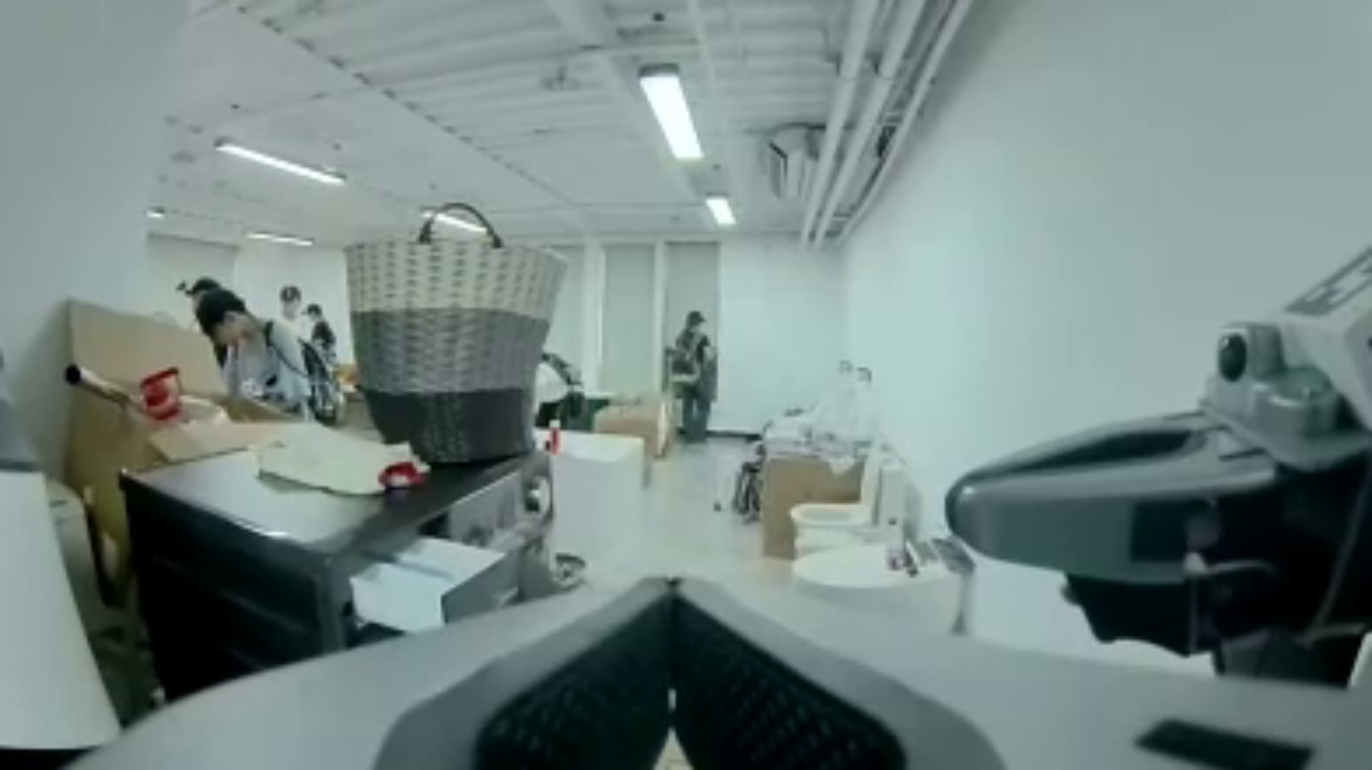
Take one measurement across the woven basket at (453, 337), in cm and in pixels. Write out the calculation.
Real size ≈ 35.2 cm
Edges: (355, 348), (540, 348)
Size in pixels = 540 − 355 = 185 px
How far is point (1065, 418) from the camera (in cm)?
120.9
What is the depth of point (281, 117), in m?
3.306
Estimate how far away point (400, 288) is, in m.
0.868
